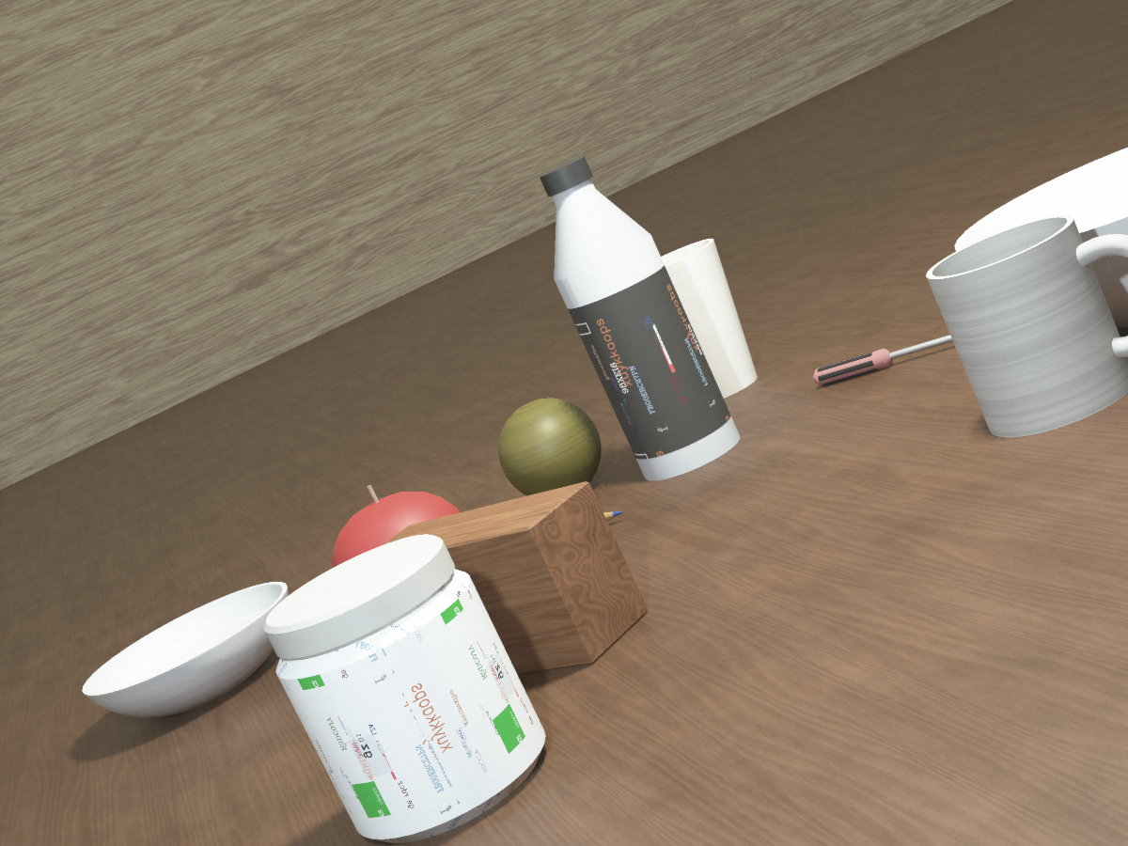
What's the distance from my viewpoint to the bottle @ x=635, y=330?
38.2 in

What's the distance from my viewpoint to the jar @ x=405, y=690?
24.1 in

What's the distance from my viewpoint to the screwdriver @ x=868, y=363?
40.0 in

